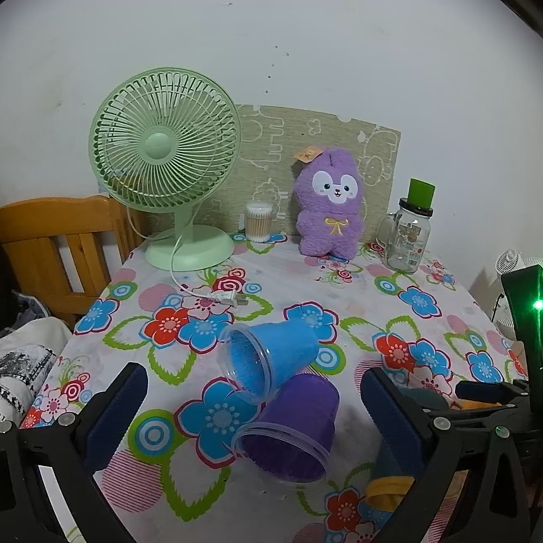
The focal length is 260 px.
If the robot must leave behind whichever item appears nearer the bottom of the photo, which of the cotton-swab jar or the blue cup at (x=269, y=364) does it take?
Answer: the cotton-swab jar
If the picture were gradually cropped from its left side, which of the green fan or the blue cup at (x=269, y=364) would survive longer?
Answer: the blue cup
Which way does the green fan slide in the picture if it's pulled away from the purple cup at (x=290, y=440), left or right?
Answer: left
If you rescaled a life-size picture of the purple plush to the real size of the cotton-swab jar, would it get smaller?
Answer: yes
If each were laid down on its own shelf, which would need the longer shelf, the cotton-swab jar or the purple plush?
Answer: the purple plush
